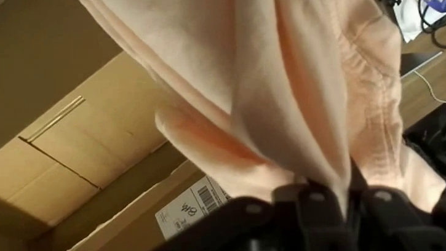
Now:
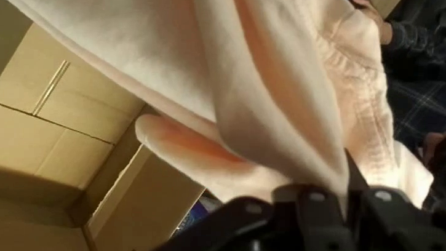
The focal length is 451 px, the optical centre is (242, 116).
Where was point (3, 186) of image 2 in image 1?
out of view
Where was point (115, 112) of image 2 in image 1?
[113, 157]
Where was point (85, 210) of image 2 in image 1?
out of view
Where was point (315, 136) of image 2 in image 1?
moved
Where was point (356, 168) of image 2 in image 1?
moved
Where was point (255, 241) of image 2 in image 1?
on the gripper
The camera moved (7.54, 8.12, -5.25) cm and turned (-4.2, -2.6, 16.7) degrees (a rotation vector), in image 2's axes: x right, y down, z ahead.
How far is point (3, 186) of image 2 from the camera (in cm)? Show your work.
In image 1: out of view, so can't triangulate
Depth ≈ 82.7 cm
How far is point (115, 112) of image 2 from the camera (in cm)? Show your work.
In image 1: (113, 157)
Lens distortion: small
With the camera's turn undone = (113, 157) rotated by (4.2, 2.6, -16.7) degrees = (147, 156)
Parallax in y = 156 - 112 = 44 px
Pixels from centre = 156 - 116 = 40 px
Depth = (focal length · move down - pixels from centre · move ahead) / parallax = (451 · 8.12 - 40 · (-5.25)) / 44 = (3662.12 - (-210)) / 44 = 3872.12 / 44 = 88.0 cm
